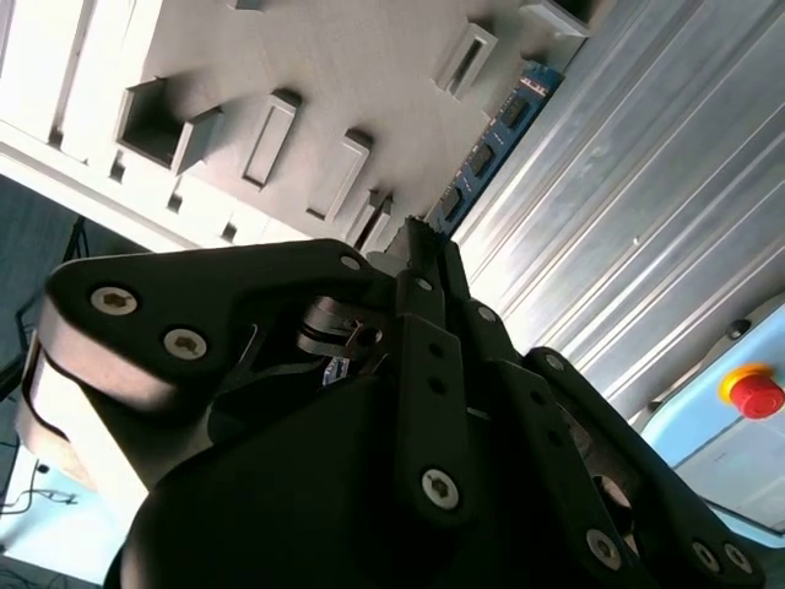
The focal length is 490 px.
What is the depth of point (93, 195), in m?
0.326
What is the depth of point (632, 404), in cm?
39.6
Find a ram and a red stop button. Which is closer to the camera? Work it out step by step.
Ram: pixel (497, 136), depth ≈ 14.9 cm
Red stop button: pixel (754, 393), depth ≈ 31.3 cm
Depths: 14.9 < 31.3
Answer: ram
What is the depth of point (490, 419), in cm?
9.7
